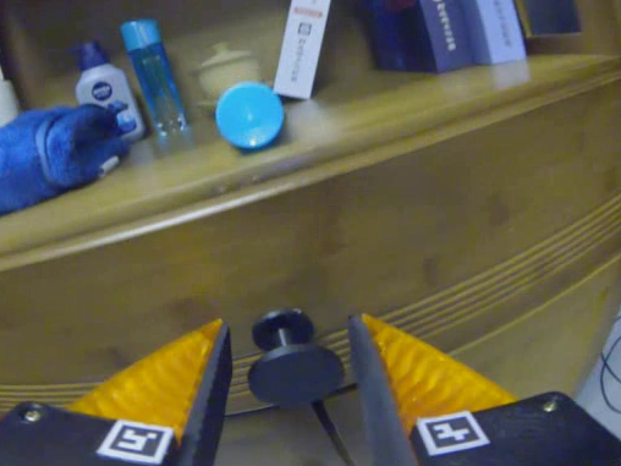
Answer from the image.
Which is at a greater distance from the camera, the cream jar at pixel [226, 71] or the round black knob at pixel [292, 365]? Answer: the cream jar
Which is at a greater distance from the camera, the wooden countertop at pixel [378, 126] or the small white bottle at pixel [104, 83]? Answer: the small white bottle
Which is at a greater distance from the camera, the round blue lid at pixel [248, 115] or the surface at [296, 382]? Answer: the round blue lid at pixel [248, 115]
